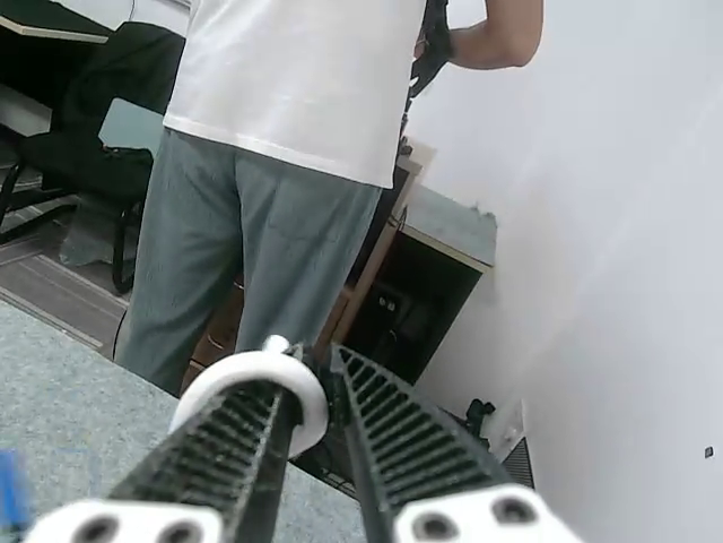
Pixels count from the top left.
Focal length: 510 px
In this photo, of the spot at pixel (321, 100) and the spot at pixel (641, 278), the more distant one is the spot at pixel (641, 278).
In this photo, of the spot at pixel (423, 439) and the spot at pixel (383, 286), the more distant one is the spot at pixel (383, 286).
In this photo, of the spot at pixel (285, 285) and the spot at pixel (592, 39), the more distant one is the spot at pixel (592, 39).
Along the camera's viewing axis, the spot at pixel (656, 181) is 139 centimeters out.
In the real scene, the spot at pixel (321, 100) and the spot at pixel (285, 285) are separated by 29 centimeters, point to point.
